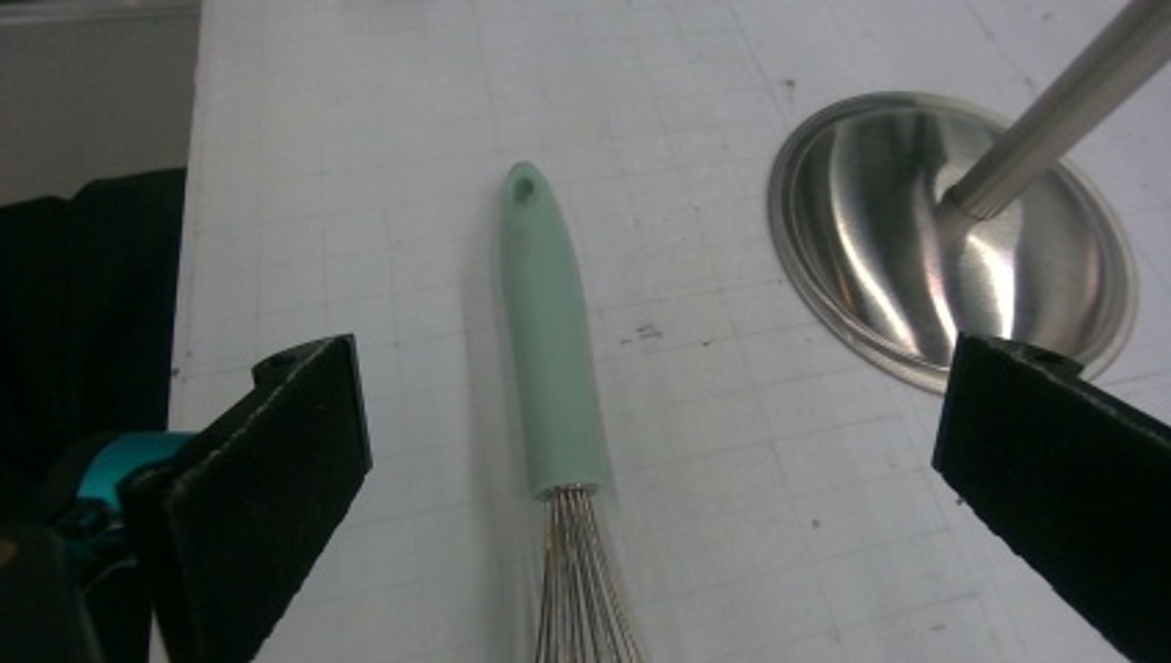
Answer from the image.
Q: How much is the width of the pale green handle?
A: 24 millimeters
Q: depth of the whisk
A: 171 millimeters
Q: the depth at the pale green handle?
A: 197 millimeters
